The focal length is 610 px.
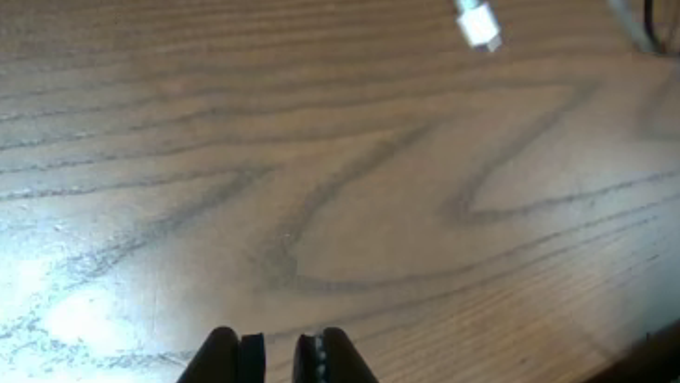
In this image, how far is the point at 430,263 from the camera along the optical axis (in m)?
0.293

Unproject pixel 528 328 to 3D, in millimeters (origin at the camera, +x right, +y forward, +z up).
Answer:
(103, 351, -75)

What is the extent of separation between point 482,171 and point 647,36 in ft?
0.426

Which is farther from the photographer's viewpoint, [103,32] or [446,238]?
[446,238]

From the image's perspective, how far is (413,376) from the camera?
0.310 meters

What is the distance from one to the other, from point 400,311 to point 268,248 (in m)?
0.083

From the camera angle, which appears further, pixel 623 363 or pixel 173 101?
pixel 623 363

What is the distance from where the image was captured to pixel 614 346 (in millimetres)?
406

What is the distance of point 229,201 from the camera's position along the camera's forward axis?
0.225m

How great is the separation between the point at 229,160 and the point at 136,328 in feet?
0.230

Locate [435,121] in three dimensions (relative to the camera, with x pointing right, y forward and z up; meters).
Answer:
(0.041, 0.270, 0.031)

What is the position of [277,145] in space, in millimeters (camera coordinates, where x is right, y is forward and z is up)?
(-24, 229, 18)

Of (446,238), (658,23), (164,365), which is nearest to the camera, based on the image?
(164,365)

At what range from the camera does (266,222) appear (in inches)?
9.32

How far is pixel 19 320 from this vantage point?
0.194 metres

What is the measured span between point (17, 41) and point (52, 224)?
0.060 metres

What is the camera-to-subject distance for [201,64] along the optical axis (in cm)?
20.3

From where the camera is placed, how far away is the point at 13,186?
0.181 metres

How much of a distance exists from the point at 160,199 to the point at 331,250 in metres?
0.080

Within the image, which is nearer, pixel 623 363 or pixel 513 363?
pixel 513 363

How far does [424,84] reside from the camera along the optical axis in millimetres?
261

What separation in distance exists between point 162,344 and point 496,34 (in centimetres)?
19.5

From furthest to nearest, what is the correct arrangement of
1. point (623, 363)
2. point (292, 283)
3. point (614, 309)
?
point (623, 363) → point (614, 309) → point (292, 283)
